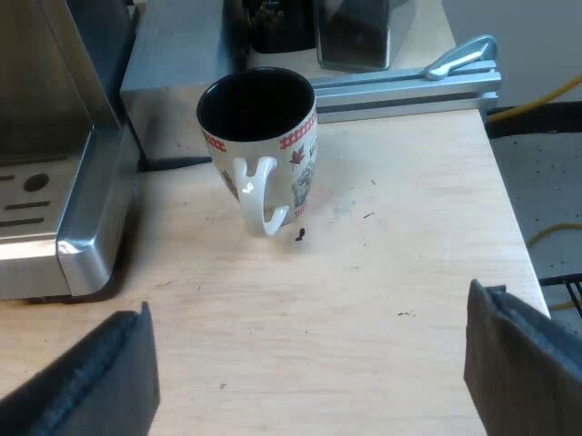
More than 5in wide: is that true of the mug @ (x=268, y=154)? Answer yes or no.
No
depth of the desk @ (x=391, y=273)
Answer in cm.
About 40.3cm
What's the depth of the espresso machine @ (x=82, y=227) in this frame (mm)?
About 382mm
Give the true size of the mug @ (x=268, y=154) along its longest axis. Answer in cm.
About 11.8cm
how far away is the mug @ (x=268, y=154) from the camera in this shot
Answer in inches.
About 14.3in
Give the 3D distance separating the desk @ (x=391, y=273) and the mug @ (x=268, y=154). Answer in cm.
About 12.6cm
